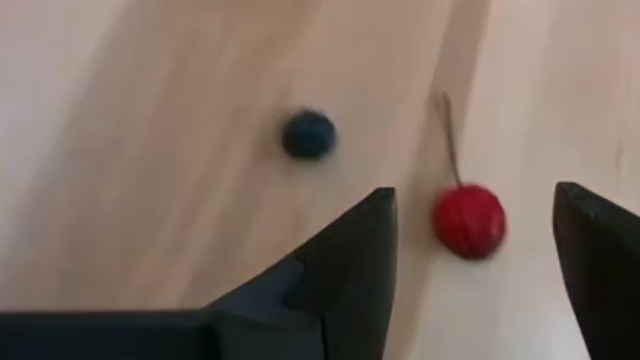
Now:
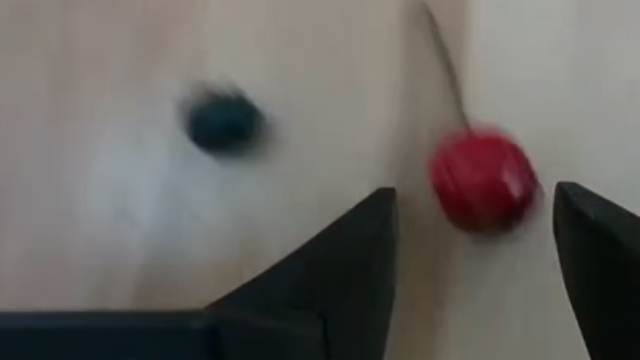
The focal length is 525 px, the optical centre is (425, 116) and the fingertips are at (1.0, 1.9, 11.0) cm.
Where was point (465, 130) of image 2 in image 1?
[458, 185]
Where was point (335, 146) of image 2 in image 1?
[373, 175]
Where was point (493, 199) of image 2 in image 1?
[481, 233]
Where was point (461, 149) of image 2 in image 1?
[455, 196]
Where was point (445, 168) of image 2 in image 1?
[441, 207]
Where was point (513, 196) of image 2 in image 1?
[491, 231]
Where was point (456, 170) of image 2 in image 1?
[450, 208]
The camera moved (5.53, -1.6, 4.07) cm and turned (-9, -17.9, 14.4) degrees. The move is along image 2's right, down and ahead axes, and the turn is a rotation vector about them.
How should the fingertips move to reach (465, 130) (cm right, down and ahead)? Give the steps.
Match in image 1: (458, 185)
Lens distortion: small
Corrected for the turn = (458, 185) rotated by (9, 17.9, -14.4) degrees = (637, 72)
Parallax in x = 637 - 465 = 172 px
Pixels from centre = 637 - 425 = 212 px
Depth = (focal length * move right - pixels from centre * move ahead) / parallax = (525 * 5.53 - 212 * 4.07) / 172 = (2903.25 - 862.84) / 172 = 2040.41 / 172 = 11.9 cm
Right of the camera = (x - centre x) * depth / focal length = (465 - 425) * 11.9 / 525 = 0.9 cm
Down from the camera = (y - centre y) * depth / focal length = (130 - 116) * 11.9 / 525 = 0.3 cm
From the fingertips = (right, down, depth) - fingertips = (0.9, 0.3, 11.9) - (1.0, 1.9, 11.0) = (-0.1, -1.6, 0.9) cm
If I closed now, would that point be between the fingertips? maybe
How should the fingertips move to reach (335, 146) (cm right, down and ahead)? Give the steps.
Match in image 1: (373, 175)
Lens distortion: small
Corrected for the turn = (373, 175) rotated by (9, 17.9, -14.4) degrees = (544, 83)
Parallax in x = 544 - 335 = 209 px
Pixels from centre = 544 - 425 = 119 px
Depth = (focal length * move right - pixels from centre * move ahead) / parallax = (525 * 5.53 - 119 * 4.07) / 209 = (2903.25 - 484.33) / 209 = 2418.92 / 209 = 11.6 cm
Right of the camera = (x - centre x) * depth / focal length = (335 - 425) * 11.6 / 525 = -2.0 cm
Down from the camera = (y - centre y) * depth / focal length = (146 - 116) * 11.6 / 525 = 0.7 cm
From the fingertips = (right, down, depth) - fingertips = (-2.0, 0.7, 11.6) - (1.0, 1.9, 11.0) = (-3.0, -1.2, 0.6) cm
If I closed now, would that point be between the fingertips? maybe
